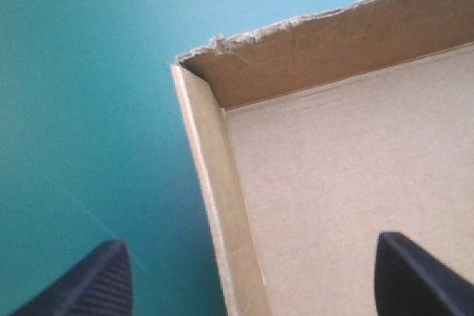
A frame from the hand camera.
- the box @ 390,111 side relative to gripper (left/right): right
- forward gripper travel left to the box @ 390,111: 18.3 cm
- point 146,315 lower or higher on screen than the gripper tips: lower
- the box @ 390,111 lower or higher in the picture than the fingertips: higher
